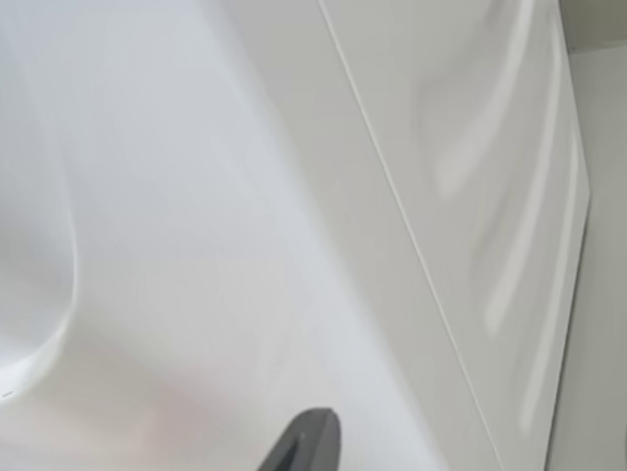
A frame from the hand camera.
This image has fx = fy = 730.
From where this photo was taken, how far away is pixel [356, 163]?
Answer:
0.257 m
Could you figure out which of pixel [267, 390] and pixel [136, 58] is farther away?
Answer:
Pixel [267, 390]
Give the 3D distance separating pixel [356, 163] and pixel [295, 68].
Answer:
0.042 m
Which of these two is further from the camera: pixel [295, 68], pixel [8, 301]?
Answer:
Pixel [8, 301]
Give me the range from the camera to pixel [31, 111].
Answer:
0.261 m
